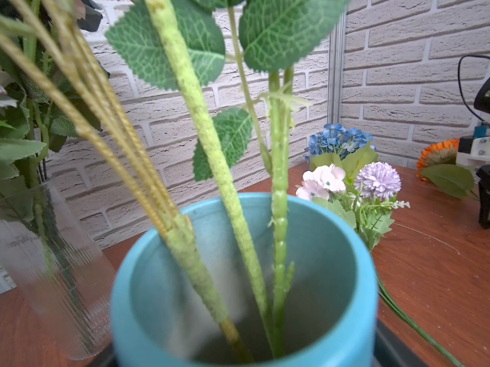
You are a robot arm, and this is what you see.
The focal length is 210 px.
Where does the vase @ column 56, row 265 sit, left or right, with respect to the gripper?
Left
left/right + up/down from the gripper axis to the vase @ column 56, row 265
21.3 cm to the left; 7.9 cm down
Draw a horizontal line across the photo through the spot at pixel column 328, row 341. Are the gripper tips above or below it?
Above
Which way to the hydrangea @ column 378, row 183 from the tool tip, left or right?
Right
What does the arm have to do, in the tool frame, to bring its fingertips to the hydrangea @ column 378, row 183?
20.1 cm to the right; 5.8 cm down; 24.4 cm forward
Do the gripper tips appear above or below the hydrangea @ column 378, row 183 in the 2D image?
Below
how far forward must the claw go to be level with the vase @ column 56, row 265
10.0 cm
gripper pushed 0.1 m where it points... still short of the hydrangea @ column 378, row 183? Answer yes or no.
Yes
